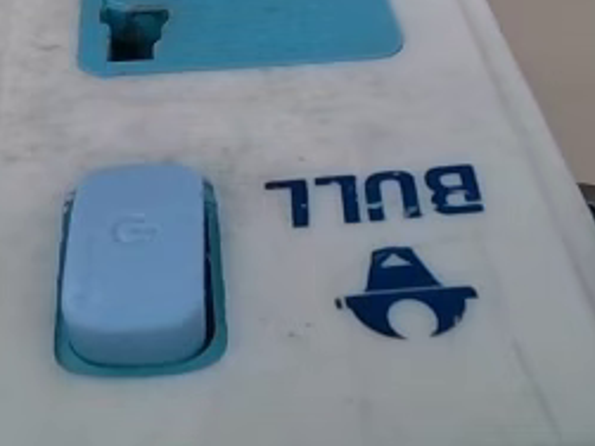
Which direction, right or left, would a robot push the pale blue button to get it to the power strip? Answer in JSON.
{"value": "right"}
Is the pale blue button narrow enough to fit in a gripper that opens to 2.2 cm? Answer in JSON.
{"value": true}
